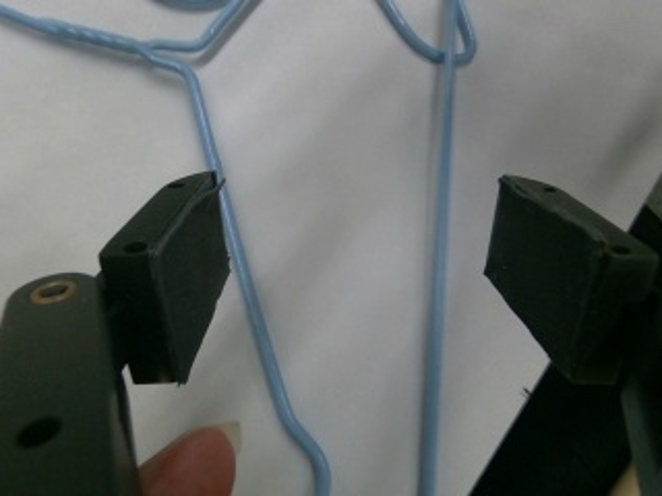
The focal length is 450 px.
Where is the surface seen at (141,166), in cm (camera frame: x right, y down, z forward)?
(-6.6, -2.9, 15.7)

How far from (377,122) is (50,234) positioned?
0.411 ft

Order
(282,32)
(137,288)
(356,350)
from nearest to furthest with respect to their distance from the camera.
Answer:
(137,288) → (356,350) → (282,32)

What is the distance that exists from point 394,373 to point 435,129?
0.101 m

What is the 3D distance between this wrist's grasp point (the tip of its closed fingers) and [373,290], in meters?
0.061

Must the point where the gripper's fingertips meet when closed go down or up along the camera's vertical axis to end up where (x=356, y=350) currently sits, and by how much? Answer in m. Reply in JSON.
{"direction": "down", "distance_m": 0.040}

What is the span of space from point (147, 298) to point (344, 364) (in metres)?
0.092

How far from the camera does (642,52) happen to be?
22.7 cm

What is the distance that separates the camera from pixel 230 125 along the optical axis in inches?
6.65

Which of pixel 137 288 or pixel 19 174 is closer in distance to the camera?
pixel 137 288

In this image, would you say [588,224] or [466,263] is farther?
[466,263]

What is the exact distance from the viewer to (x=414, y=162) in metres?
0.182

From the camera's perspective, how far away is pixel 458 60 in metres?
0.200

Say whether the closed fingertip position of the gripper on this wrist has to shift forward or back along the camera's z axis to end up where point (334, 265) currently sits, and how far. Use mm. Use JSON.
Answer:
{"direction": "forward", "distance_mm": 56}

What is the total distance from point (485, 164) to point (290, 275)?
9.6cm

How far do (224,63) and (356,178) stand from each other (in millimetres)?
69

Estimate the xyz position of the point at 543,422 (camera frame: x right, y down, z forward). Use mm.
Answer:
(78, 64, 163)

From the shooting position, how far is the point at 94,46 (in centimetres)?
16.5

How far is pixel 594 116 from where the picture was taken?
8.27 inches

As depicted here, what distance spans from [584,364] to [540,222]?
3.0cm

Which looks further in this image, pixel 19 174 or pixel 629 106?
pixel 629 106

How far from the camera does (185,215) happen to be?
8.7cm

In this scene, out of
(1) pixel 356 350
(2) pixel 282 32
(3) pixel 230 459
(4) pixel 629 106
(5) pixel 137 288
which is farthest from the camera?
(4) pixel 629 106

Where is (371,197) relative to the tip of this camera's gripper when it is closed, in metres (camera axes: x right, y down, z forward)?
(0.010, -0.015, 0.066)

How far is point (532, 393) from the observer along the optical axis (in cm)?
16.7

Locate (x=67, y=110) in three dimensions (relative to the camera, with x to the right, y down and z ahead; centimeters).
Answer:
(-9.2, -4.8, 15.7)

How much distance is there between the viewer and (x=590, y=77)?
0.216 metres
